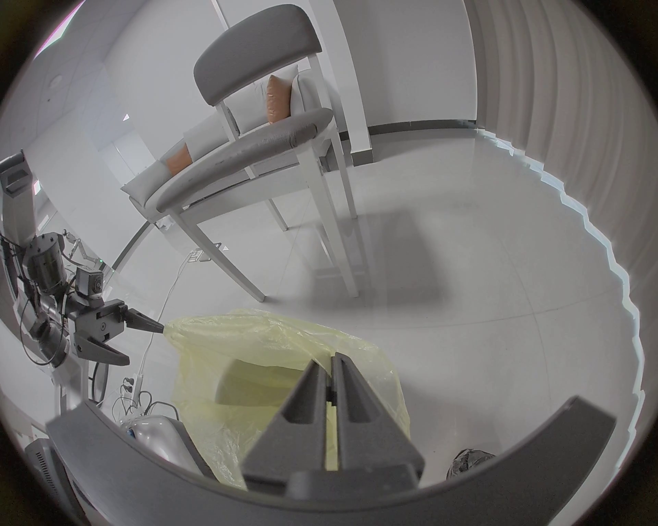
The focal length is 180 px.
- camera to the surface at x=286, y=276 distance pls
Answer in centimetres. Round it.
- 65 cm
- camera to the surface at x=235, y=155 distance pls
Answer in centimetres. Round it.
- 20 cm
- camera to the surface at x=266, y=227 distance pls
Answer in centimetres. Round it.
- 91 cm
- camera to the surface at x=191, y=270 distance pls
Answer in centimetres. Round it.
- 89 cm
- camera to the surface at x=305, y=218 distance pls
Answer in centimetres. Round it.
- 84 cm
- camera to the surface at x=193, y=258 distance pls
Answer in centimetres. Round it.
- 97 cm
